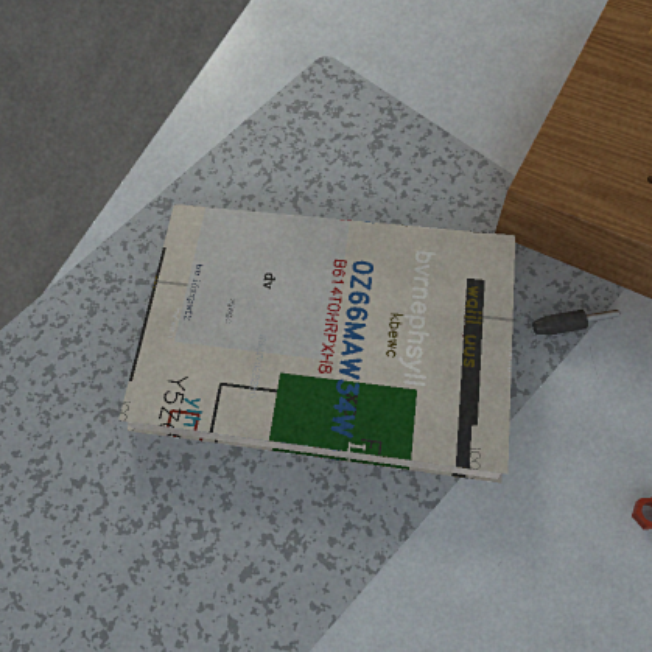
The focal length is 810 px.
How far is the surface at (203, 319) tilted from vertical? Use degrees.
90
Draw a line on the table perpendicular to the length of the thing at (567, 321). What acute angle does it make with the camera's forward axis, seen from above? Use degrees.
11
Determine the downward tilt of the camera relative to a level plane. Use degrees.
66
